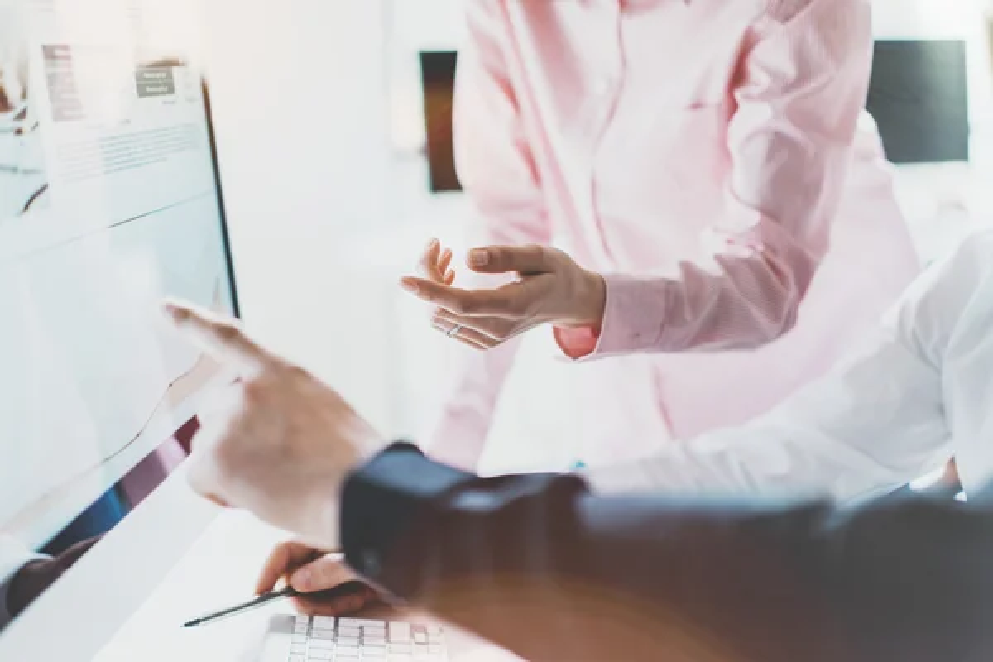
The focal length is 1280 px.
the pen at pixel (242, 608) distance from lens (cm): 105.6
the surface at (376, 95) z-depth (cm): 107.5
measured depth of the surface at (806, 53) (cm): 101.1
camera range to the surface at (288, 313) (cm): 109.9
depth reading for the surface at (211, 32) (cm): 103.5
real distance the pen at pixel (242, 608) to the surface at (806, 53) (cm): 63.8
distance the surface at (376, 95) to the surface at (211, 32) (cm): 14.2
